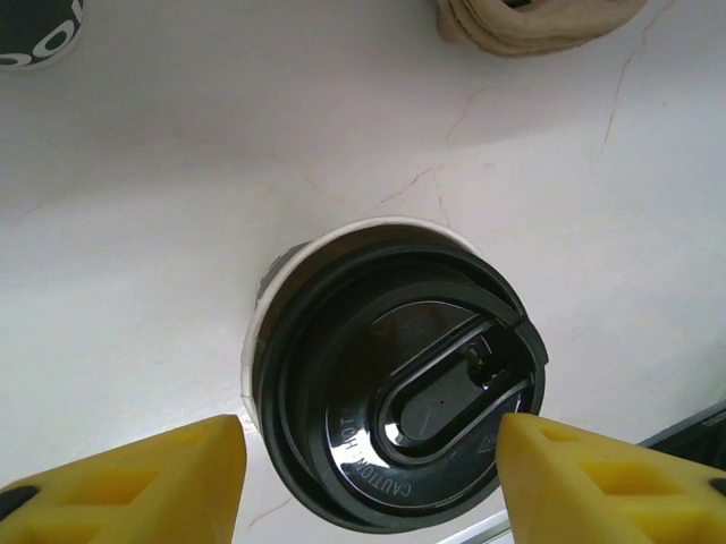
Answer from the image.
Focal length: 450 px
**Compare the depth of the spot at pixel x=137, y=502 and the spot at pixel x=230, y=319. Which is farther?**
the spot at pixel x=230, y=319

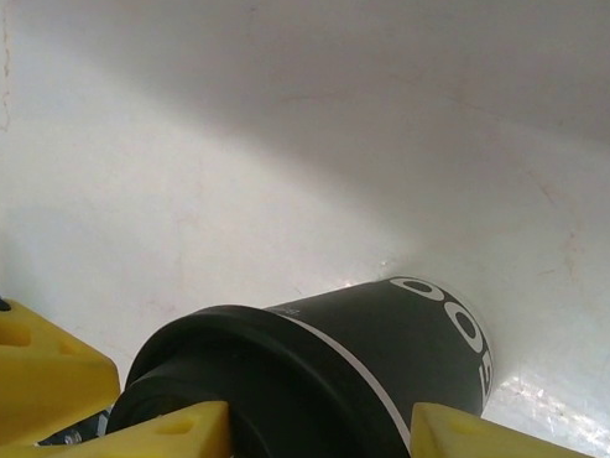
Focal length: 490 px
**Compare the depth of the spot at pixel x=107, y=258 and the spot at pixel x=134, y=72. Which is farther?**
the spot at pixel x=107, y=258

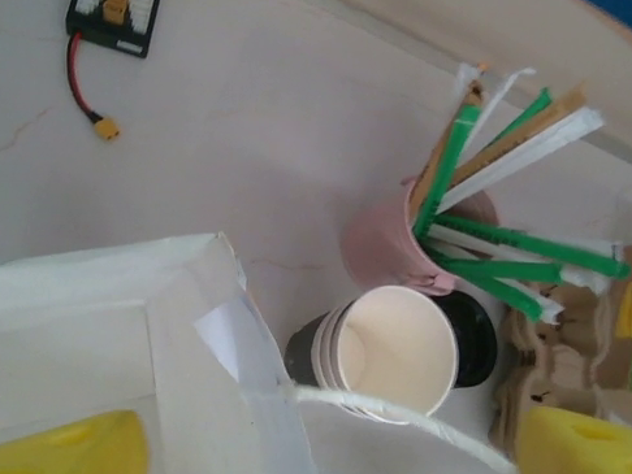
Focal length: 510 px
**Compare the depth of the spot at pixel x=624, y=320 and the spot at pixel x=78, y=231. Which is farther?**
the spot at pixel x=624, y=320

